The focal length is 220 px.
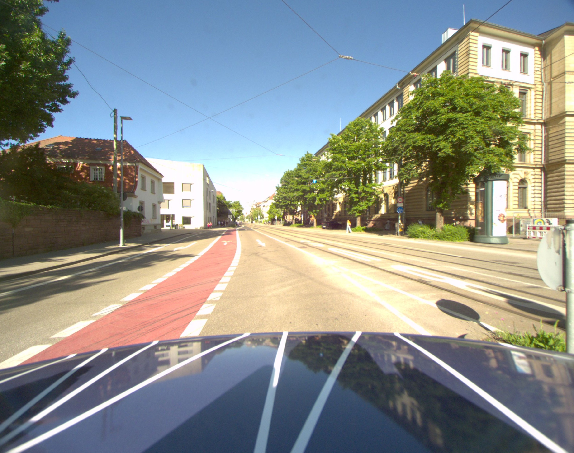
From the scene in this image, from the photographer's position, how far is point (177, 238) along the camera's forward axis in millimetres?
21992

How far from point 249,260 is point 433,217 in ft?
74.3

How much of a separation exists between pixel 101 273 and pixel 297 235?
18.3 meters

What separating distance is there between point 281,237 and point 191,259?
454 inches

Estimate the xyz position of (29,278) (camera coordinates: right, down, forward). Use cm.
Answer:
(-881, 177, 737)

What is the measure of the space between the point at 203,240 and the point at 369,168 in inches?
779

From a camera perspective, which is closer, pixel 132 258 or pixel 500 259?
pixel 500 259

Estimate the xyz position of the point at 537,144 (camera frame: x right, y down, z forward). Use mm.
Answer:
(25389, -8284, 21949)

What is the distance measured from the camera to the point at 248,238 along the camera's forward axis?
2076 cm

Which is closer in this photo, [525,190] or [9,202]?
[9,202]

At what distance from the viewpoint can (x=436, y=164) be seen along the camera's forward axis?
629 inches

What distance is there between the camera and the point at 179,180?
44.3 metres

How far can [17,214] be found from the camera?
31.7 ft

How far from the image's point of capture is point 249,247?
1379cm

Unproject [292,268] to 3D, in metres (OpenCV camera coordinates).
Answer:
(0.19, 1.50, 7.77)

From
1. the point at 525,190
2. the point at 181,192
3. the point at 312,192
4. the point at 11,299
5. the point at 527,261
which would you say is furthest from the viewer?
the point at 181,192

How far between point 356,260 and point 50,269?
11956mm

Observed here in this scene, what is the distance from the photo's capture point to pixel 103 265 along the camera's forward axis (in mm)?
9264

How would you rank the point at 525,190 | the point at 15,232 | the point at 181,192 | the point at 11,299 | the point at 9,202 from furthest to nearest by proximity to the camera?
the point at 181,192
the point at 525,190
the point at 9,202
the point at 15,232
the point at 11,299

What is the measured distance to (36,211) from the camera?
10.6 metres

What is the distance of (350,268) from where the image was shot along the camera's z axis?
296 inches

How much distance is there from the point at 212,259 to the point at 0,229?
874cm

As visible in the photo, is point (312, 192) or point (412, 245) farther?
point (312, 192)
